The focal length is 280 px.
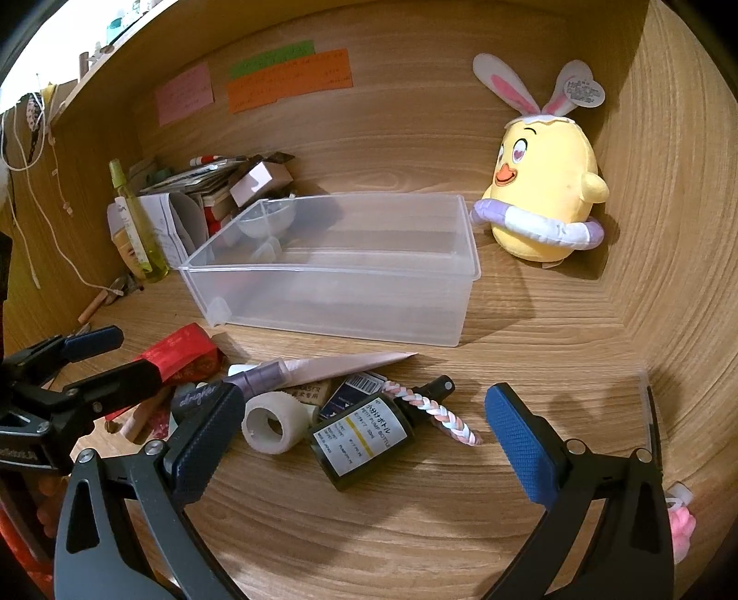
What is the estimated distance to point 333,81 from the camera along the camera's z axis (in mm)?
315

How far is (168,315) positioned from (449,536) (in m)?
0.379

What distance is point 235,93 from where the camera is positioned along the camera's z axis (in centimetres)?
33.5

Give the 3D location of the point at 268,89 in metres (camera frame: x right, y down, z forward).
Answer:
(-0.150, -0.336, 0.330)

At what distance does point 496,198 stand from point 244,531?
1.247 feet

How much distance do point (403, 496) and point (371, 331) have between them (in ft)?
0.439

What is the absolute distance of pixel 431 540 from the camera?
116mm

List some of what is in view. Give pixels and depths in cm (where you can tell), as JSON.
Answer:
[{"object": "empty clear plastic bin", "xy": [332, 277]}, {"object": "white label", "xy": [362, 439], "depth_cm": 13.7}, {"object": "red pouch", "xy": [182, 356], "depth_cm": 20.8}, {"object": "braided pink-white cord", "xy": [438, 413]}, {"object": "white tape roll", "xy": [272, 423]}]

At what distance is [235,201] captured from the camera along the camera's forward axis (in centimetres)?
39.9

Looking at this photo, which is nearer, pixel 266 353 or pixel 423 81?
pixel 266 353

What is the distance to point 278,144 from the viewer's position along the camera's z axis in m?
0.393

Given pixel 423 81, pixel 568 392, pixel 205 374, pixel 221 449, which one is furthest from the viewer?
pixel 423 81

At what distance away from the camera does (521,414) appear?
3.19 inches

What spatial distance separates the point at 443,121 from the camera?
328 mm

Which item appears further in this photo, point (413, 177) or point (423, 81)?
point (413, 177)

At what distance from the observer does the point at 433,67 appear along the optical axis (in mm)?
277

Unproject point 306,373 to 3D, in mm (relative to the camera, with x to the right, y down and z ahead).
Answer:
(-42, 50, 202)

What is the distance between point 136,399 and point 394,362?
167mm
